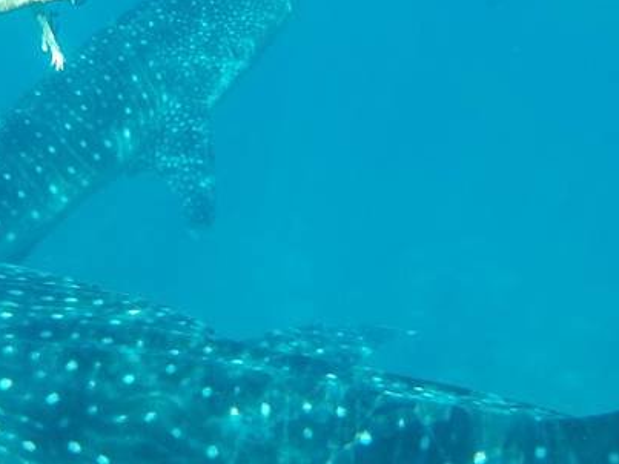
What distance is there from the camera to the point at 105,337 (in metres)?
5.82

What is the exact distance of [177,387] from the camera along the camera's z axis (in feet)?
17.8

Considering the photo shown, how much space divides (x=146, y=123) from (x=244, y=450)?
8305mm

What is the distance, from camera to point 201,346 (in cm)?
574

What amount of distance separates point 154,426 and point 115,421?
28cm

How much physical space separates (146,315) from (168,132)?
6.98 meters

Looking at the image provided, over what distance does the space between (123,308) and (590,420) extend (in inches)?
146

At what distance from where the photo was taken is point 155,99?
1263 cm

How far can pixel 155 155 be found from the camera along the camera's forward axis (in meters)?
12.6

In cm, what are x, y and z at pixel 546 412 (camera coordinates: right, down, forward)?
(164, 125, 535)

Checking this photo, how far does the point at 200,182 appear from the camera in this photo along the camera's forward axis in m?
12.4

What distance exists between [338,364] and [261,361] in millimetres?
568

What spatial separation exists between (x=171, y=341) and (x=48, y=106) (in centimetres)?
689

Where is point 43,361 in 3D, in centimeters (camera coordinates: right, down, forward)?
(-194, 95, 564)

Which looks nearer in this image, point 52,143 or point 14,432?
point 14,432

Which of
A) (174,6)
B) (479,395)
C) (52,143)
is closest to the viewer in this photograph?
(479,395)

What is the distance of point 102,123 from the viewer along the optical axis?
38.9 feet

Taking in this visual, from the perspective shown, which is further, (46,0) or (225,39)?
(225,39)

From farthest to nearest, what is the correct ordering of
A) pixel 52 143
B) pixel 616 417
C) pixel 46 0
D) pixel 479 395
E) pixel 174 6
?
1. pixel 174 6
2. pixel 52 143
3. pixel 46 0
4. pixel 479 395
5. pixel 616 417

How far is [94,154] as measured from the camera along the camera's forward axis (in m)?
11.7

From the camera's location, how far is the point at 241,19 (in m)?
14.8

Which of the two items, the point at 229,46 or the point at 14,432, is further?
the point at 229,46

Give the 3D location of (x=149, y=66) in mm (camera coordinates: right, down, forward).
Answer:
(-2568, -2647, 12641)
